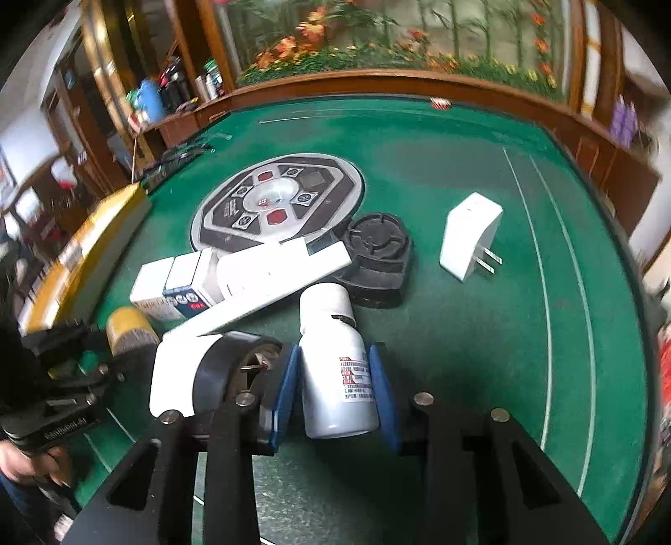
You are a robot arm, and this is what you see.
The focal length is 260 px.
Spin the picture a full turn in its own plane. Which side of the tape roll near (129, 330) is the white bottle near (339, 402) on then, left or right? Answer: Right
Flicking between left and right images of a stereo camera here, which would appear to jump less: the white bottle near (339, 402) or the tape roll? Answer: The tape roll
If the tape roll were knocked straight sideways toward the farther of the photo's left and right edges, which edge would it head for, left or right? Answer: Right
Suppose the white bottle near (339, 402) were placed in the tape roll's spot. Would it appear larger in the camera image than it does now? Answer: No
